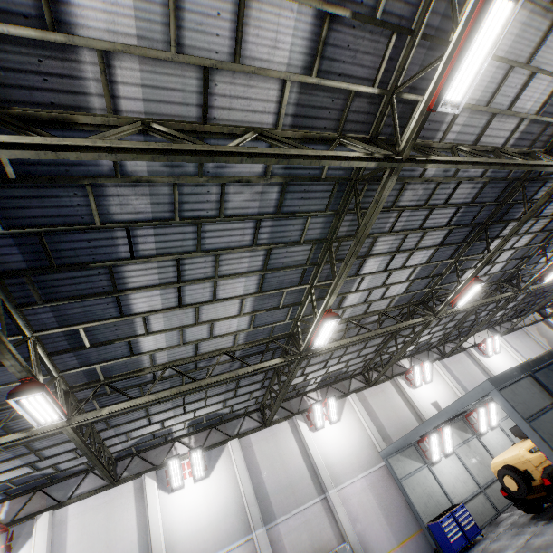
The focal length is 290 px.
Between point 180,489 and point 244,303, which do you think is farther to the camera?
point 180,489

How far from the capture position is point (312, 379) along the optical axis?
17083 millimetres

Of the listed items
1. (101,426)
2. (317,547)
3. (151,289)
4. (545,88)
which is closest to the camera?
(151,289)

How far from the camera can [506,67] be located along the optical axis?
267 inches

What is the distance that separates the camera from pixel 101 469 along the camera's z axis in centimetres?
1098

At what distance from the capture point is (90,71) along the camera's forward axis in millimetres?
4040

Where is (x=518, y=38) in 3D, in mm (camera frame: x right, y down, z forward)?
(5259, -5177, 6359)

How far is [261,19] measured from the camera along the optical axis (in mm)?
4377

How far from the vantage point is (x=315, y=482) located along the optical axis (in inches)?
578

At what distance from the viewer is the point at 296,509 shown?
45.1 feet

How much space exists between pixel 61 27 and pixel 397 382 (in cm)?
2211

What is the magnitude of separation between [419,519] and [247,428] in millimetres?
8935

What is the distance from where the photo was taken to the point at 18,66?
374 centimetres

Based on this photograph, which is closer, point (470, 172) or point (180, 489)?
point (470, 172)

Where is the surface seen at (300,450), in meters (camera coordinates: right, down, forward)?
(1.27, 9.46, 15.63)

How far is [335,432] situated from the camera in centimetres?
1670

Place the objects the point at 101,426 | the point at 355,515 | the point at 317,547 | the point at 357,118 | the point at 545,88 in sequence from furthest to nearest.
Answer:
1. the point at 355,515
2. the point at 317,547
3. the point at 101,426
4. the point at 545,88
5. the point at 357,118

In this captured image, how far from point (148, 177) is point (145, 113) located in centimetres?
105

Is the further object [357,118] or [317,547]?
[317,547]

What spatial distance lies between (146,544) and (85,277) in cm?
1250

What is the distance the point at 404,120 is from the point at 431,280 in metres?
9.01

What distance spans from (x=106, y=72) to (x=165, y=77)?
2.58 ft

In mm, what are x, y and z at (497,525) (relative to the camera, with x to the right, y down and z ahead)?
(9593, 10824, 12449)
